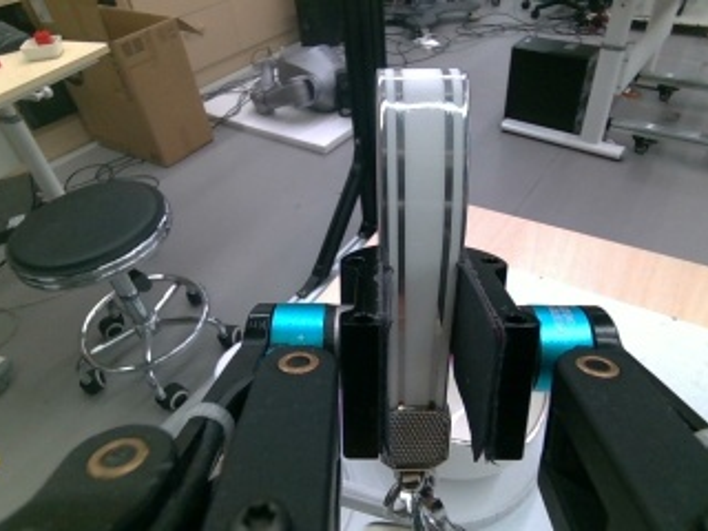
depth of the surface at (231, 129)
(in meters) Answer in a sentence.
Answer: The distance from the camera to the surface at (231, 129) is 2.27 m.
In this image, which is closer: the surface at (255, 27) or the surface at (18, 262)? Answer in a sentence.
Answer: Looking at the surface at (255, 27) and the surface at (18, 262), the camera sits closer to the surface at (18, 262).
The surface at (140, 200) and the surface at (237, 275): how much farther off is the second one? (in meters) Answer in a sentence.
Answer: Behind the surface at (140, 200), at a greater camera distance, sits the surface at (237, 275), by 0.46 m.
